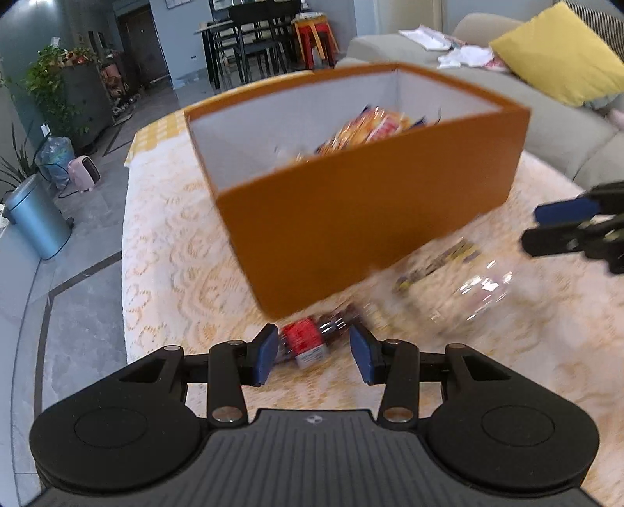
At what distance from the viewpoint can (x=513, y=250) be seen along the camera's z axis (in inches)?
8.97

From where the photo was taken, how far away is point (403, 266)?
0.683 feet

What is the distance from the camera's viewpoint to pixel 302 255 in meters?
0.182

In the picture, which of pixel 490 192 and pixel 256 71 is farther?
pixel 256 71

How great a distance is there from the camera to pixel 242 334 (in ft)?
0.694

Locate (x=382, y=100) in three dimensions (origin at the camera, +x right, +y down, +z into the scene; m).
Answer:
(0.098, -0.228, 0.355)

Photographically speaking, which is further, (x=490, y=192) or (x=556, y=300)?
(x=490, y=192)

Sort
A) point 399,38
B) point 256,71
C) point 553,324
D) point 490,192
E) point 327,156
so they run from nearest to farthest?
point 327,156, point 553,324, point 490,192, point 399,38, point 256,71

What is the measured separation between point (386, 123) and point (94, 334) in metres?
0.951

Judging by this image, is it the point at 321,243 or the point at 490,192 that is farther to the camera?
the point at 490,192

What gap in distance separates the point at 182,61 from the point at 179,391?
204.78 inches

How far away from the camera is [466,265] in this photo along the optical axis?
0.654ft

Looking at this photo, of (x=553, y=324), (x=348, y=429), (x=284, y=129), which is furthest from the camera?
(x=284, y=129)

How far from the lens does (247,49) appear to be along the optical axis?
7.054 ft

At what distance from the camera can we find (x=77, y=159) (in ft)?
4.273

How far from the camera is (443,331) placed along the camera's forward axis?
18.2 cm

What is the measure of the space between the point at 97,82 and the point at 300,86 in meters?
3.650

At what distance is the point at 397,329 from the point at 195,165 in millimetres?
386

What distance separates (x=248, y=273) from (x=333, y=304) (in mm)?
76

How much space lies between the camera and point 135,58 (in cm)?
369.4

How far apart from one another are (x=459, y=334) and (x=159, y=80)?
6071 millimetres

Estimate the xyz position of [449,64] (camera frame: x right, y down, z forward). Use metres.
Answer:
(0.461, -0.663, 0.728)

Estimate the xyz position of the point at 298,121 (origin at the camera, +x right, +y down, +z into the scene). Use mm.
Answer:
(-16, -175, 331)
